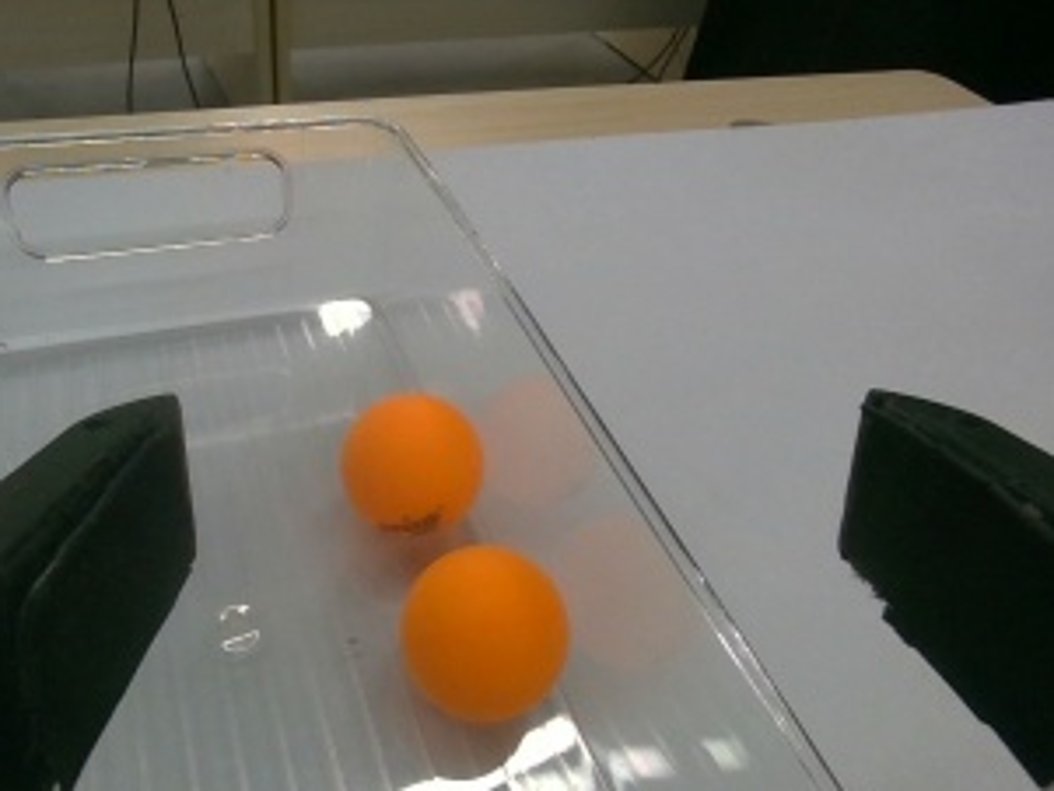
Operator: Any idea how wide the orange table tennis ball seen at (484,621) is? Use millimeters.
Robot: 39 millimeters
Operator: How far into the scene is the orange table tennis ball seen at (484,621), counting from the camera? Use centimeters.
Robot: 17.2 centimeters
